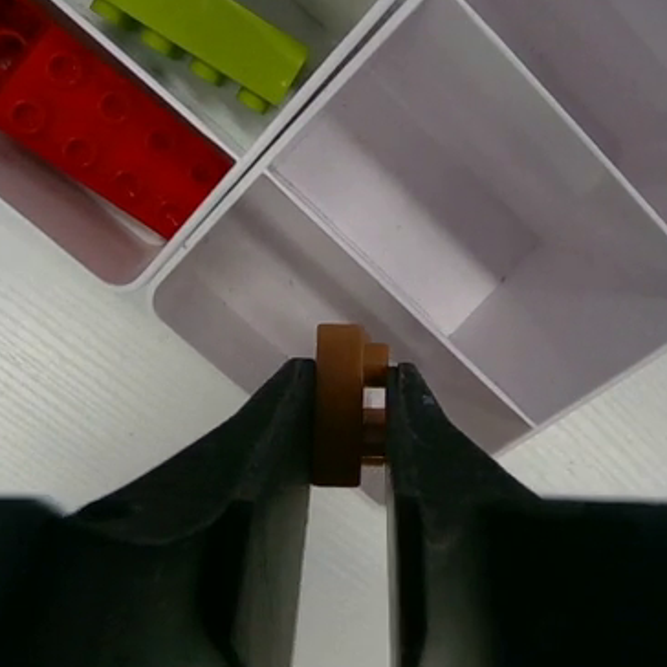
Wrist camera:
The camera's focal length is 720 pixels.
**To make the thin brown-orange brick located at (338,413) as far from the camera as the lime green brick located at (193,19), which way would the thin brown-orange brick located at (338,413) need to move, away from the camera or toward the camera?**
Away from the camera.

**Which side of the photo, bottom or top, should a crop start from so that the lime green brick located at (193,19) disappears before the thin brown-orange brick located at (338,413)?**
Top.

**Sweeping your eyes across the image from right to left, which do you reach first, the thin brown-orange brick located at (338,413) or the lime green brick located at (193,19)?**
The thin brown-orange brick.

**In the camera's view, shifting the gripper which way, left or right, would narrow the sideways gap to the lime green brick located at (193,19)?**
Left.

**Pulled directly away from the camera, would the lime green brick located at (193,19) lead the way ahead of the thin brown-orange brick located at (338,413)?**
Yes.

